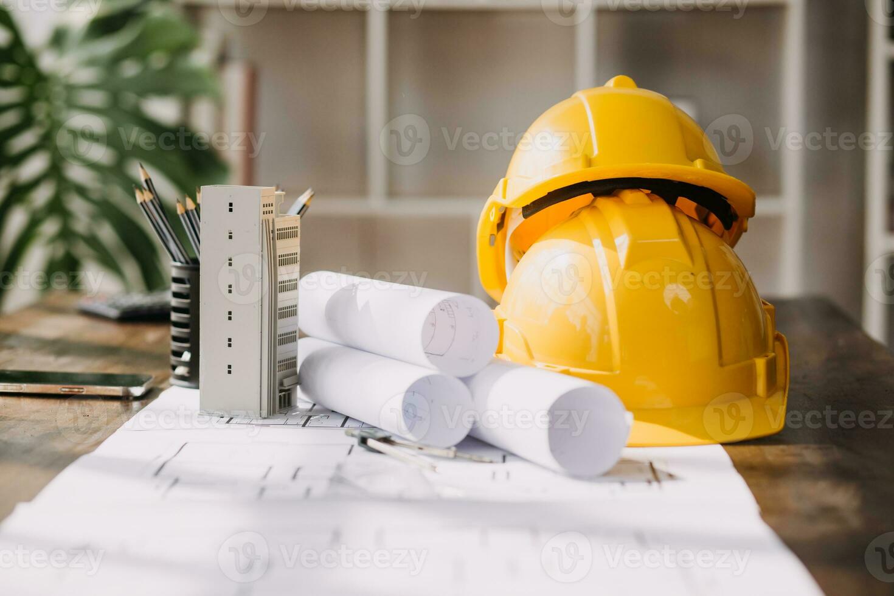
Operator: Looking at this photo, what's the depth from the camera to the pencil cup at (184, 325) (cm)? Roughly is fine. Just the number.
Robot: 109
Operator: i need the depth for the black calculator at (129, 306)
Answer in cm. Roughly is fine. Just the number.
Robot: 145
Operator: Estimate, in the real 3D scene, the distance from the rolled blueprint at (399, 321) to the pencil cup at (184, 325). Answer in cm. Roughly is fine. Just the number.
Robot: 23
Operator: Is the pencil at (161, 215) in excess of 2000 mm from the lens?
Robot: Nope
